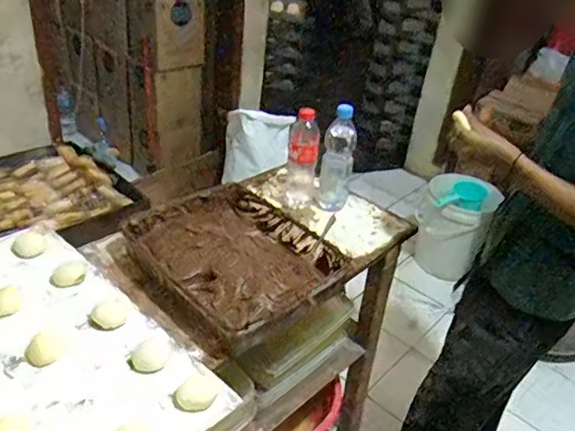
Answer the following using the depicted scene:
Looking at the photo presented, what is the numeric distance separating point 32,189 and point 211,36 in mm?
1277

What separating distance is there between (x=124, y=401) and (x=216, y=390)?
0.424 feet

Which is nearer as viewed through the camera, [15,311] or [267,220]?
[15,311]

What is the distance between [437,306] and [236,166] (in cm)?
121.9

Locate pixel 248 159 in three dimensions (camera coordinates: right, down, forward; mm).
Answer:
(-192, -278, 2653)

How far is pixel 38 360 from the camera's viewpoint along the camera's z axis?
0.795 meters

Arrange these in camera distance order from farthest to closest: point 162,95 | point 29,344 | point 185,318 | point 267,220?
1. point 162,95
2. point 267,220
3. point 185,318
4. point 29,344

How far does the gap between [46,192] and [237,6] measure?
134.5cm

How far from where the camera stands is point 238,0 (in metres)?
2.522

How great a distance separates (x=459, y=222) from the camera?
2.305 metres

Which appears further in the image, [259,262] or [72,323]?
[259,262]

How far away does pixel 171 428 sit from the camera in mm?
709

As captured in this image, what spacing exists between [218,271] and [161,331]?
0.535 feet

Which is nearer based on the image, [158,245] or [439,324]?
[158,245]

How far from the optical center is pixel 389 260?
3.887ft

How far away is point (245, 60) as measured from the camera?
2650 millimetres

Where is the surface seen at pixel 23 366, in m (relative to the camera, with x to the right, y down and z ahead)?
(-0.387, 0.222, 0.783)

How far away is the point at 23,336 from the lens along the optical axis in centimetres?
82.8

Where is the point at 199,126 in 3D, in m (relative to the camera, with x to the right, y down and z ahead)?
(-0.472, -0.477, 2.867)

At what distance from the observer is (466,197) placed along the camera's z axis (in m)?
2.235

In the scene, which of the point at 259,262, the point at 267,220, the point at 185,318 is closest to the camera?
the point at 185,318

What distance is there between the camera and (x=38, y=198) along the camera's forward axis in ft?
5.579

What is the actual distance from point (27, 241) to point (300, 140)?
0.604 metres
